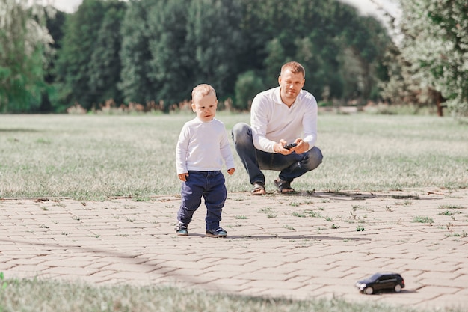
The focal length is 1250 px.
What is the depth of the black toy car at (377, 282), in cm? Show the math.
Edge pixels: (355, 285), (404, 280)
Physical span ~ 28.2 cm
Apparent span = sqrt((404 - 355)**2 + (285 - 280)**2) = 49 px
Distance = focal length * physical span / apparent span = 1250 * 28.2 / 49 = 719.4 cm
